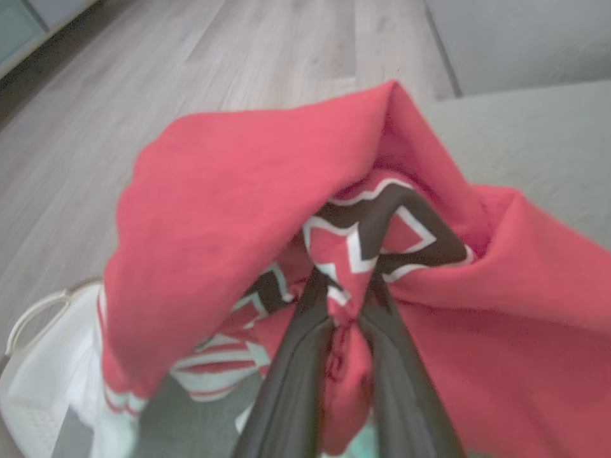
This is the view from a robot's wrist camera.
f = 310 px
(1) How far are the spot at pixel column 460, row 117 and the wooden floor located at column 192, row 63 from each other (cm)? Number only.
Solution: 131.6
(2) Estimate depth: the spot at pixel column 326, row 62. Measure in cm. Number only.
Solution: 107.6
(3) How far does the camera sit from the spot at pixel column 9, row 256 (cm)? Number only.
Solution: 87.6
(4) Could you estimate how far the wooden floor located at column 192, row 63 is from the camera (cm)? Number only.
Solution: 129.2
